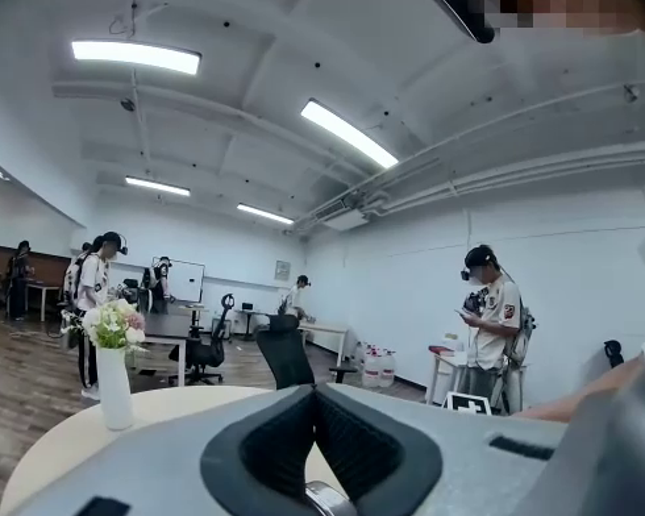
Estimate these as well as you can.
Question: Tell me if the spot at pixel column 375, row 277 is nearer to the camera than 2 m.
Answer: No.

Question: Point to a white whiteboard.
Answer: column 188, row 277

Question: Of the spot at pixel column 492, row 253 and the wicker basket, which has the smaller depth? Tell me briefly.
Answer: I don't see the wicker basket anywhere in the frame.

